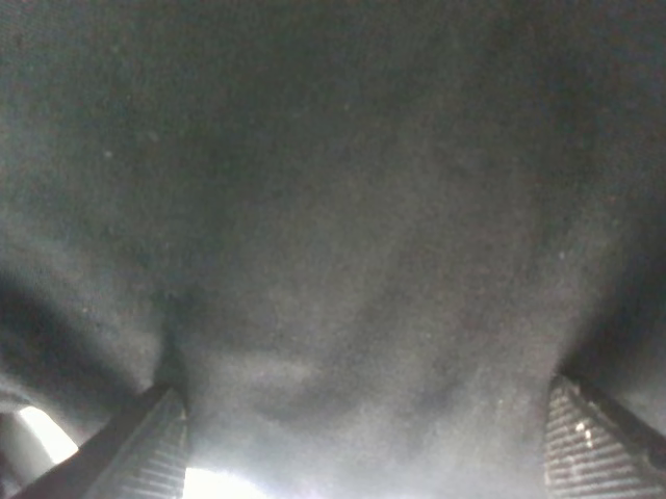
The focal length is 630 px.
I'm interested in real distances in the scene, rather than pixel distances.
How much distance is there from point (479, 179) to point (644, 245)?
3.1cm

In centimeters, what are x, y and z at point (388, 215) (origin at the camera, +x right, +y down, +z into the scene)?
(0.9, -0.7, 11.6)

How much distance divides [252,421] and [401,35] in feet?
0.274

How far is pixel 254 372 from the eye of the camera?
13.0cm

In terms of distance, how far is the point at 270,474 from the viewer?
141 millimetres

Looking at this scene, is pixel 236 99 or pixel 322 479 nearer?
pixel 236 99

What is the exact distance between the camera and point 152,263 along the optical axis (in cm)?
12.2

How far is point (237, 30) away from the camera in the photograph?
0.340ft

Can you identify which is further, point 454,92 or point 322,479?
point 322,479

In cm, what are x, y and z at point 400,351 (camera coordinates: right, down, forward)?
(1.2, 2.0, 12.7)

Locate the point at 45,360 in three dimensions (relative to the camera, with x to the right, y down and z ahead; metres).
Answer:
(-0.059, 0.022, 0.129)

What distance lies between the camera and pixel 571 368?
12.6 cm

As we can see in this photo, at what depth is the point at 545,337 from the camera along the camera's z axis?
12.4cm

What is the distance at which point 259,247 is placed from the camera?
0.391 ft

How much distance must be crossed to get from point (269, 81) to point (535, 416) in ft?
0.281

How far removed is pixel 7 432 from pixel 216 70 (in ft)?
0.321

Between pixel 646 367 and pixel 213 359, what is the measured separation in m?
0.084

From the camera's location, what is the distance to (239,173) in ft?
0.374

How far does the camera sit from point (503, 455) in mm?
137

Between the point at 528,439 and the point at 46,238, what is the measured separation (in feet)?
0.343
